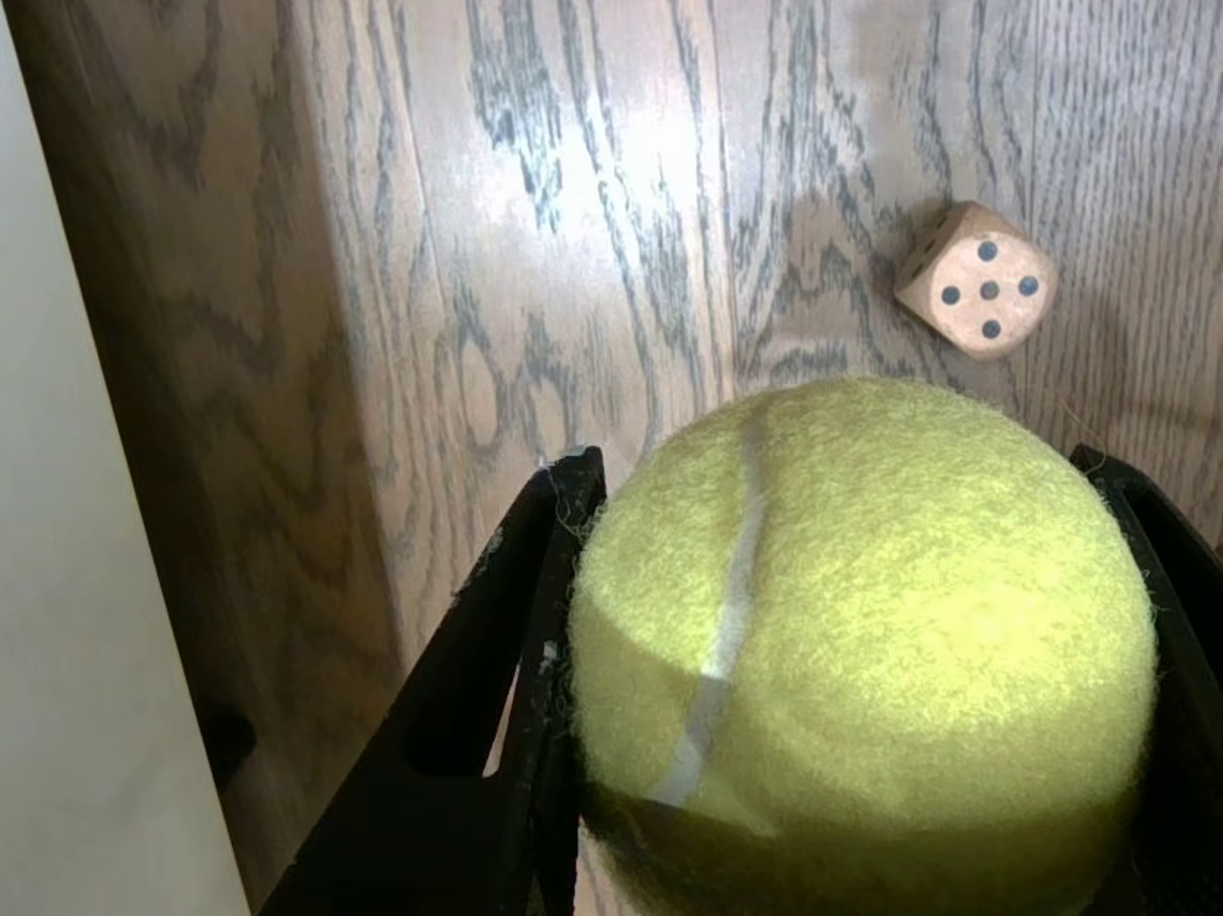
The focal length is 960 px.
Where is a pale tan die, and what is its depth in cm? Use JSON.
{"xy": [974, 279], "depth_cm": 36.9}
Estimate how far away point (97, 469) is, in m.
0.316
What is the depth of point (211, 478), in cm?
45.6
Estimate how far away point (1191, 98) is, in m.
0.390
